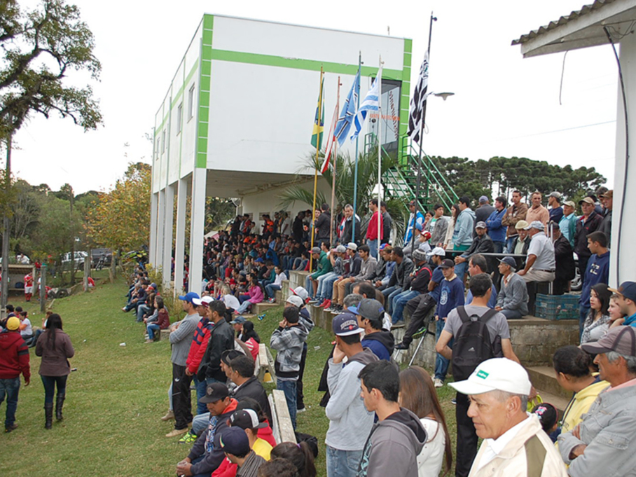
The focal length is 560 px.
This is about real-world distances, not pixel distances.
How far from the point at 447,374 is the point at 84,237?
46271 mm

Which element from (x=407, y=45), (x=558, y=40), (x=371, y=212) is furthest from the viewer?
(x=407, y=45)

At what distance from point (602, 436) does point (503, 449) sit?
1081 mm

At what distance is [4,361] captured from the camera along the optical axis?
9274mm

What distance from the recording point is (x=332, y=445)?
4194 mm

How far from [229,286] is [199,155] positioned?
5310 millimetres

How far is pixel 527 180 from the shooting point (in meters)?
42.6

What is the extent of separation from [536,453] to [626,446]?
3.48 feet

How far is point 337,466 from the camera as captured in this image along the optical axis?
13.9 feet

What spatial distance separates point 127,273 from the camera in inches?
1548

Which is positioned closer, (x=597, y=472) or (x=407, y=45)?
(x=597, y=472)

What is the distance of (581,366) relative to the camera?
3.71 meters

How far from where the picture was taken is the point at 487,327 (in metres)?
4.74

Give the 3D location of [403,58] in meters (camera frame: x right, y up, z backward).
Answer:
(2.80, 5.86, -18.03)

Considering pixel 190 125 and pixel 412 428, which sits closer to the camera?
pixel 412 428

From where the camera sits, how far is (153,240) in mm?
32346

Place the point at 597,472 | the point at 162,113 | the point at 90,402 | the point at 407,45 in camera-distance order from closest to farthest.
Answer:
1. the point at 597,472
2. the point at 90,402
3. the point at 407,45
4. the point at 162,113

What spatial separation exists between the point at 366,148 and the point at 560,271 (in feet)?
30.4

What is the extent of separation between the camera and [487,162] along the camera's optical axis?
148ft

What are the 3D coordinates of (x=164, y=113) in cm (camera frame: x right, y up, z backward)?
(-761, 620, -2786)

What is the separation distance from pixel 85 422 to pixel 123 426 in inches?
39.1

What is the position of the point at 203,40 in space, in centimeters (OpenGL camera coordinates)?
(-338, 585, -1650)
